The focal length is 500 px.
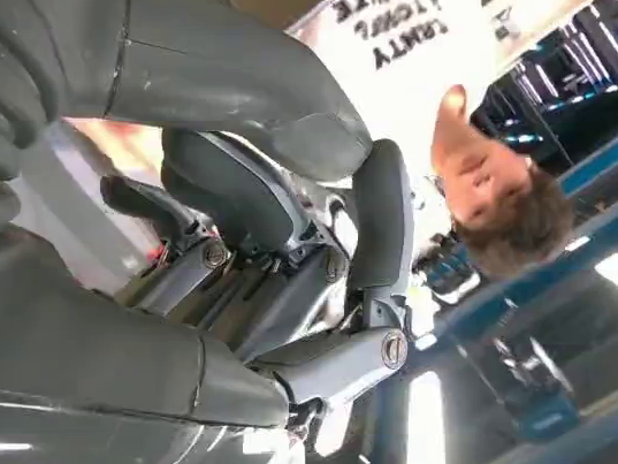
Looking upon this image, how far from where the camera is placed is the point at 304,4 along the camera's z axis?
265 millimetres

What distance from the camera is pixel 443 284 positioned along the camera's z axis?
214.3 centimetres

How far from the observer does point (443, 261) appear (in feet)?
7.028

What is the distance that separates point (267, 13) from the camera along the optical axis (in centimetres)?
27.4
